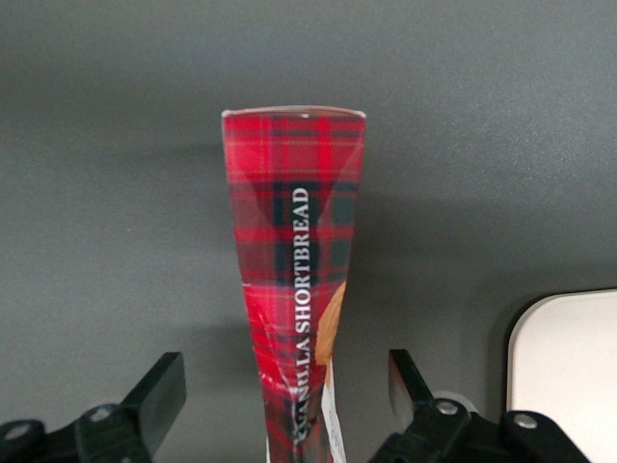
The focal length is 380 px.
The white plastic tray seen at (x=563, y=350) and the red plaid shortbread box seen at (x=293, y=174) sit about 25 cm from each other.
